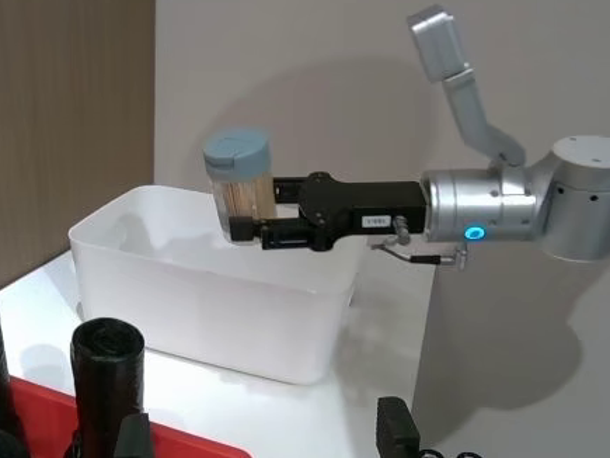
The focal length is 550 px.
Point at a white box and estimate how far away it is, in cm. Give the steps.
Position in the image: (219, 302)
Edge pixels: (70, 239), (342, 318)
Span in the image = sqrt((342 - 70)**2 + (318 - 239)**2) = 283 px
Physical span ~ 27.6 cm
Depth = focal length * physical span / span in the image = 550 * 27.6 / 283 = 53.6 cm
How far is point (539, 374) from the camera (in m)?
0.87
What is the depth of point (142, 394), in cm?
34.7
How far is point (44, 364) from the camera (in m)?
0.56
